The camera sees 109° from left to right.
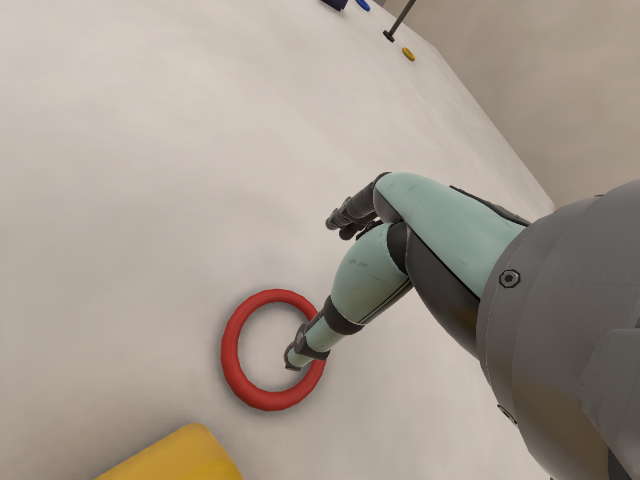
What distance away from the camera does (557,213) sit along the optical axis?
0.048m

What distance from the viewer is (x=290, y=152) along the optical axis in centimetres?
31.3

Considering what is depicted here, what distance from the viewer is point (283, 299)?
0.205 meters

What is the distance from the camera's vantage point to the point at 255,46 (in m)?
0.385

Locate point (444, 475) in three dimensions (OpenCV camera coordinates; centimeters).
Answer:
(11.9, 22.6, 22.1)

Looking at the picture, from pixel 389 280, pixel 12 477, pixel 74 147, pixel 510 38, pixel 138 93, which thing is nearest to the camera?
pixel 389 280

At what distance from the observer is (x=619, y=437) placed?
17 millimetres

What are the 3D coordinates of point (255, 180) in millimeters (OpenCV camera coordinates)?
(-73, -67, 261)

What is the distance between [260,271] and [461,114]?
3.853 ft

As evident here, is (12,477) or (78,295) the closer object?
(12,477)

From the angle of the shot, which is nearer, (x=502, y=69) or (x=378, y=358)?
(x=378, y=358)

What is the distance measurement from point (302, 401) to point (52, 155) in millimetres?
269

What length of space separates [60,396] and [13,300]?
0.061 m

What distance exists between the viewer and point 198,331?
171 millimetres

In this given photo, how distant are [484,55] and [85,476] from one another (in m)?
2.696

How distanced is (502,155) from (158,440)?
1.412 m

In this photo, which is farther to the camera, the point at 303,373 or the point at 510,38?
the point at 510,38

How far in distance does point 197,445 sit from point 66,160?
0.717 ft

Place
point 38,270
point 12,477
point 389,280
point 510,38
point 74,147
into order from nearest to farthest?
point 389,280 < point 12,477 < point 38,270 < point 74,147 < point 510,38

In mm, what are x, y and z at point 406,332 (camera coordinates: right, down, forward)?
(104, 111, 277)

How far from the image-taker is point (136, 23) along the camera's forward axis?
27.3cm

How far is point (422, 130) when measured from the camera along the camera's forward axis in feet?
2.087

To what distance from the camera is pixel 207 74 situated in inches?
11.68
